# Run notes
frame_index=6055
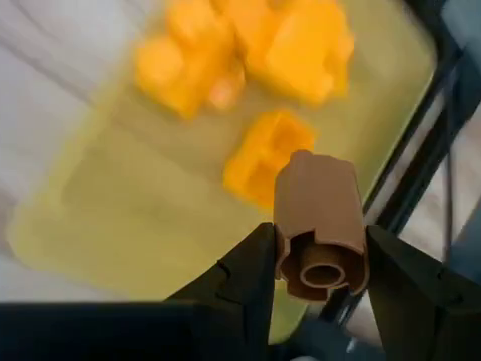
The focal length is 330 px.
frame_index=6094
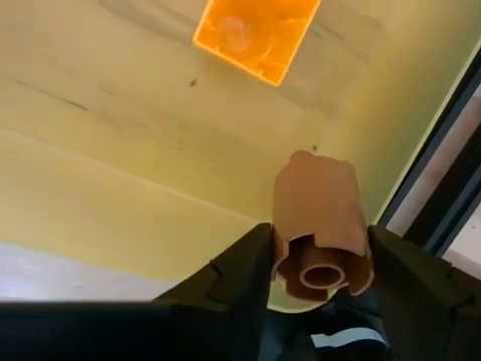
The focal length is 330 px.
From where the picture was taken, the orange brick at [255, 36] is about 155 millimetres away.
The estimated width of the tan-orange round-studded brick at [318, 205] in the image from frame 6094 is 29 millimetres.
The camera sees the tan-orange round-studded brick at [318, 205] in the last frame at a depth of 99 millimetres.
